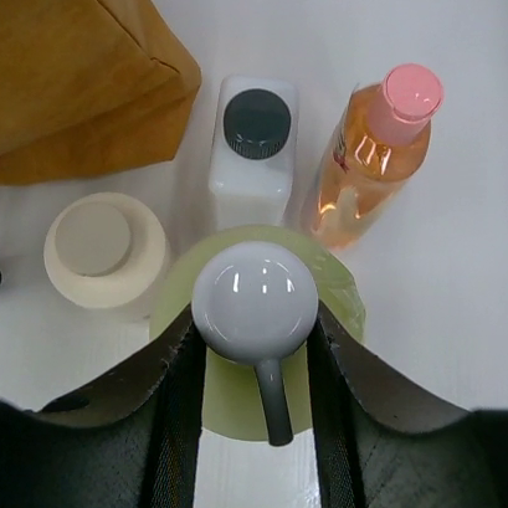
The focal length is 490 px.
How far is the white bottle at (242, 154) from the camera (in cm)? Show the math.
Real size ≈ 4.3 cm
Edges: (213, 151), (293, 160)
Size in pixels = sqrt((293 - 213)^2 + (160 - 151)^2) = 81 px
Depth = focal length * real size / size in pixels = 490 * 4.3 / 81 = 26.0 cm
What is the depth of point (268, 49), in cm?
46.6
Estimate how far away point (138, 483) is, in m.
0.066
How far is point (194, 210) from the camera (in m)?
0.420
